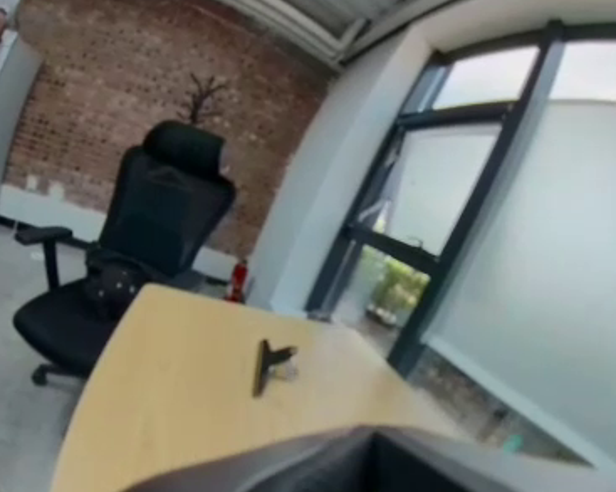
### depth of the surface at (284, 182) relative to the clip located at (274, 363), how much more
220 centimeters

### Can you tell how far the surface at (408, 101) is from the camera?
166 centimeters

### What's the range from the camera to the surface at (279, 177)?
270 centimeters

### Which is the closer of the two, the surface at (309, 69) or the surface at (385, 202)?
the surface at (385, 202)

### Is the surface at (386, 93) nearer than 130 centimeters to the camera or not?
no

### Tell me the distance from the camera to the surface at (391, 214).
157 centimeters

